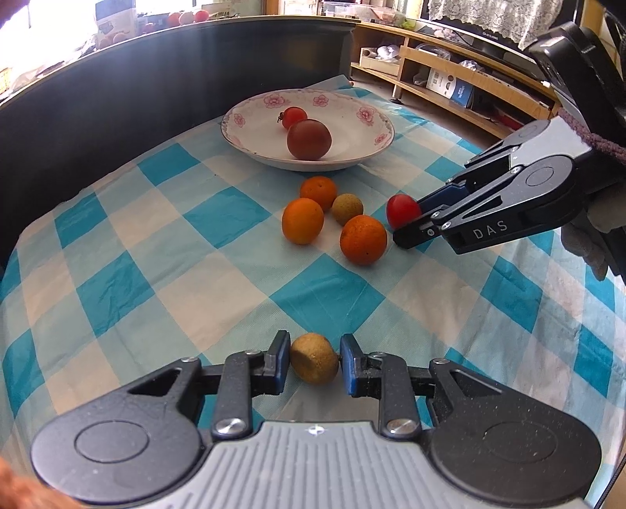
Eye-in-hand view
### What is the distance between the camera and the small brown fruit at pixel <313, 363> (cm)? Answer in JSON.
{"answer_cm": 13.9}

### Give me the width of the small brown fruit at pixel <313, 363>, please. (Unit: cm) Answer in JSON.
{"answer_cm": 2.3}

